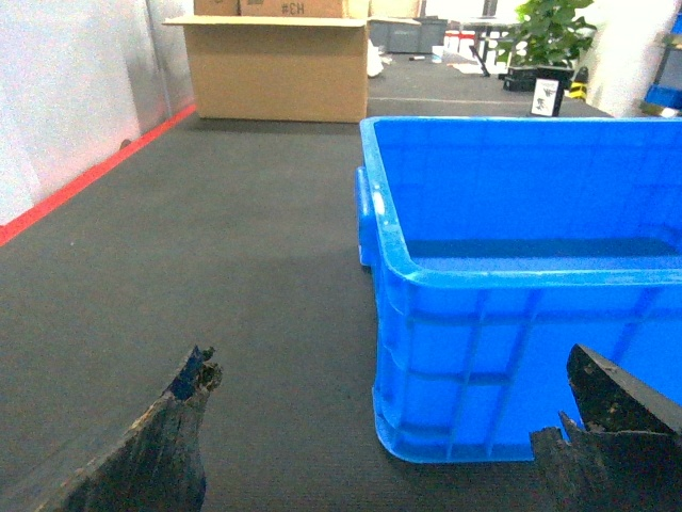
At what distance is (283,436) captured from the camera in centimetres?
33.6

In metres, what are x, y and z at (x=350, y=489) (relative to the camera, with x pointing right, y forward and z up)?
(-0.001, 0.304, -0.159)

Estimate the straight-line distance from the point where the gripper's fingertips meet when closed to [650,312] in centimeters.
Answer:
21.3

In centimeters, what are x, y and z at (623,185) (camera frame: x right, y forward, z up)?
(34.2, 53.9, 10.1)

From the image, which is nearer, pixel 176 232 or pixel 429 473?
pixel 429 473

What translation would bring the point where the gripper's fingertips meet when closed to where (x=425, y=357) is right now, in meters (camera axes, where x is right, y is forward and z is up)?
(0.036, 0.162, -0.034)

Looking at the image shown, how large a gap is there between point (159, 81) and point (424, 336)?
1.15 meters

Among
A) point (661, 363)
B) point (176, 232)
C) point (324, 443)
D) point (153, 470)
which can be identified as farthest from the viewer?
point (176, 232)

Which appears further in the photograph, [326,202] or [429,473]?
[326,202]

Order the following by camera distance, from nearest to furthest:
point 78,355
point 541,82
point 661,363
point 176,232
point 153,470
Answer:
1. point 153,470
2. point 661,363
3. point 78,355
4. point 176,232
5. point 541,82

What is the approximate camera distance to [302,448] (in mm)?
327

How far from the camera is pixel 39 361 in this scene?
405 millimetres

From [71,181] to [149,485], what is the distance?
35.85 inches

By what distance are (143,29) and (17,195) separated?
1.877 ft

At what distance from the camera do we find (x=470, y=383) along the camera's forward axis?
0.891ft

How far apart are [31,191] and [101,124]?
9.36 inches

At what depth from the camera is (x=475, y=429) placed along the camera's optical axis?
300 mm

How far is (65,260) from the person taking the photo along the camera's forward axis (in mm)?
560

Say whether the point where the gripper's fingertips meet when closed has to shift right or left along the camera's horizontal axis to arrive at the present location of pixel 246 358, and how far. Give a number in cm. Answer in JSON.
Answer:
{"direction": "left", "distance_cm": 10.7}

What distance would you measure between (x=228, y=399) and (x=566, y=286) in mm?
278

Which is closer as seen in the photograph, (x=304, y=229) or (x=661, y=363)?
(x=661, y=363)

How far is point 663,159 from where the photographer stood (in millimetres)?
523

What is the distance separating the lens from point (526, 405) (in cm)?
28.8

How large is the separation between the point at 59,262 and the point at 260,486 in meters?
0.43

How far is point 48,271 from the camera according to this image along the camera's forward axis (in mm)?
539

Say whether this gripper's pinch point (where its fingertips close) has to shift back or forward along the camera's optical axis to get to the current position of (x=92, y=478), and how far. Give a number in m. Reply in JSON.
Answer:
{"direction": "back", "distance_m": 0.034}

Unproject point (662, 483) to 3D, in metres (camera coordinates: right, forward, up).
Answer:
(0.054, 0.074, -0.038)
